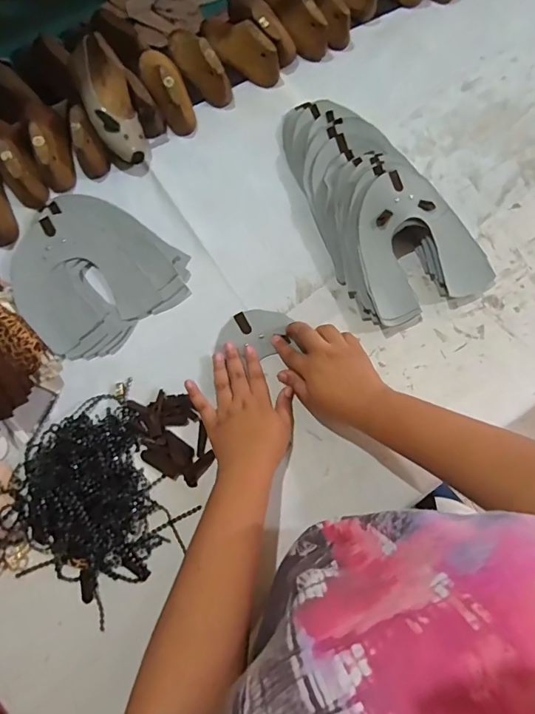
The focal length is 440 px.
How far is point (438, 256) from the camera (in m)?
0.495
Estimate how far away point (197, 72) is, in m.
0.586
